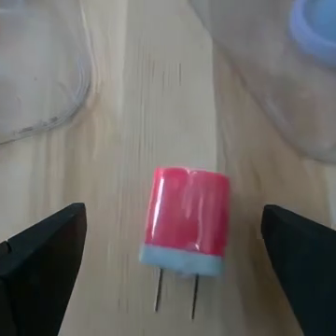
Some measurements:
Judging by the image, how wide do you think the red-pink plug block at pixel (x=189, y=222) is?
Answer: Approx. 2.8 centimeters.
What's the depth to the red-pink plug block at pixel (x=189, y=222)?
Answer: Approx. 10.3 centimeters.
